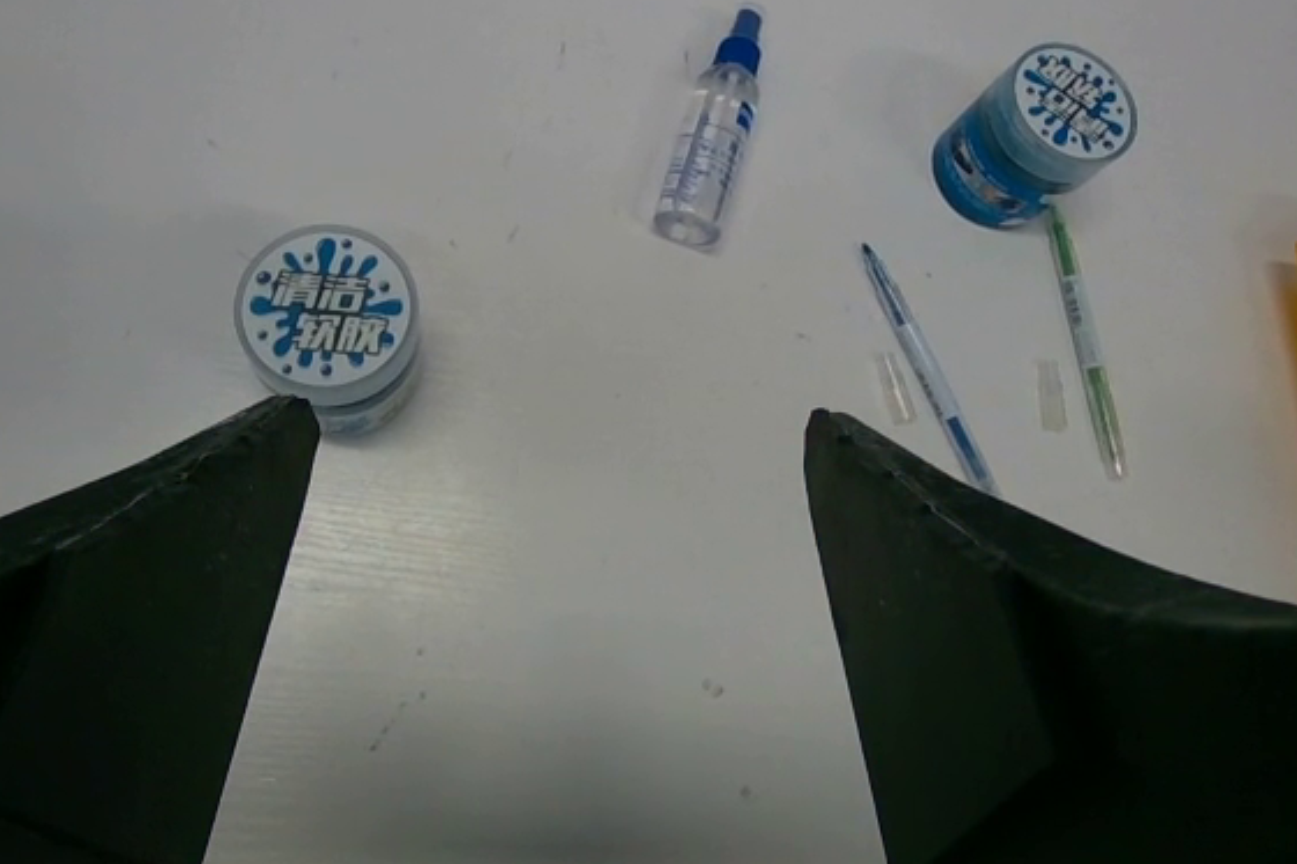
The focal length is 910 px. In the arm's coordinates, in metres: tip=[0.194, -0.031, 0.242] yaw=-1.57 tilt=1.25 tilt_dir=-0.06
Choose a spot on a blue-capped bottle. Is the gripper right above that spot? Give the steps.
Blue-capped bottle: at (716, 130)
Going straight down, the gripper lands at: (468, 568)
Error right in the image ≈ 0.101 m
Error up in the image ≈ 0.194 m
Image right, in the arm's axes = (cos(yaw), sin(yaw)) = (cos(-1.57), sin(-1.57)) = (0.001, -1.000)
Image up, in the arm's axes = (-sin(yaw), cos(yaw)) = (1.000, 0.001)
Move = error right × image right + error up × image up = 0.101 × (0.001, -1.000) + 0.194 × (1.000, 0.001) = (0.194, -0.101) m
New position = tip + move = (0.194, -0.031) + (0.194, -0.101) = (0.388, -0.132) m
Length of the move = √(0.194² + (-0.101)²) = 0.219 m
Lined up (within 0.02 m)? 0.219 ≥ 0.02, so no
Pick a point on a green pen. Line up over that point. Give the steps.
Green pen: at (1066, 262)
Going straight down, the gripper lands at: (468, 568)
Error right in the image ≈ 0.293 m
Error up in the image ≈ 0.156 m
Image right, in the arm's axes = (cos(yaw), sin(yaw)) = (cos(-1.57), sin(-1.57)) = (0.001, -1.000)
Image up, in the arm's axes = (-sin(yaw), cos(yaw)) = (1.000, 0.001)
Move = error right × image right + error up × image up = 0.293 × (0.001, -1.000) + 0.156 × (1.000, 0.001) = (0.156, -0.293) m
New position = tip + move = (0.194, -0.031) + (0.156, -0.293) = (0.350, -0.324) m
Length of the move = √(0.156² + (-0.293)²) = 0.332 m
Already lined up (within 0.02 m)? 0.332 ≥ 0.02, so no
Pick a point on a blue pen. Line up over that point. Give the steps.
Blue pen: at (927, 371)
Going straight down, the gripper lands at: (468, 568)
Error right in the image ≈ 0.209 m
Error up in the image ≈ 0.094 m
Image right, in the arm's axes = (cos(yaw), sin(yaw)) = (cos(-1.57), sin(-1.57)) = (0.001, -1.000)
Image up, in the arm's axes = (-sin(yaw), cos(yaw)) = (1.000, 0.001)
Move = error right × image right + error up × image up = 0.209 × (0.001, -1.000) + 0.094 × (1.000, 0.001) = (0.094, -0.209) m
New position = tip + move = (0.194, -0.031) + (0.094, -0.209) = (0.288, -0.240) m
Length of the move = √(0.094² + (-0.209)²) = 0.229 m
Already lined up (within 0.02 m)? 0.229 ≥ 0.02, so no
